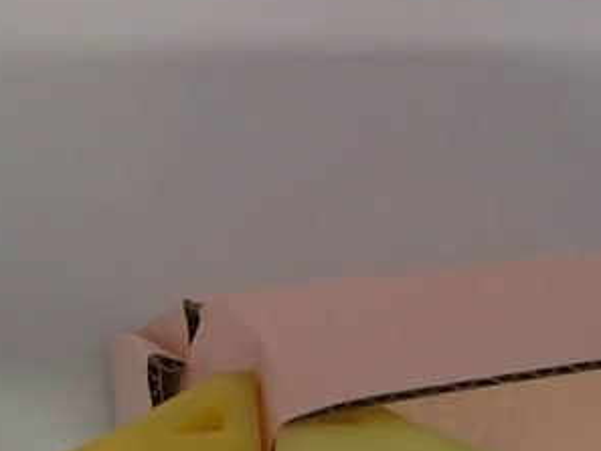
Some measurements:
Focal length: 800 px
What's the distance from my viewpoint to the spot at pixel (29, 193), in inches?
~8.1in.
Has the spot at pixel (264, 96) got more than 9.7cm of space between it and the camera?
Yes.
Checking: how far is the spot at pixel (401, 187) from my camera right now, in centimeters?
~23.7cm.
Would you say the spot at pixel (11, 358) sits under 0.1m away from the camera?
No.
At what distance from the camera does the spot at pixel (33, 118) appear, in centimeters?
~20.9cm.
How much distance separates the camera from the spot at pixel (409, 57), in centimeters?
~24.8cm.
